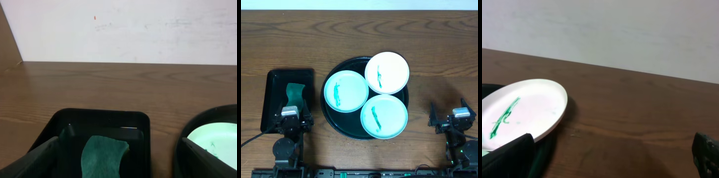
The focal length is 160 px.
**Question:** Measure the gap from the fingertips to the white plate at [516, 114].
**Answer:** Around 28.9 cm.

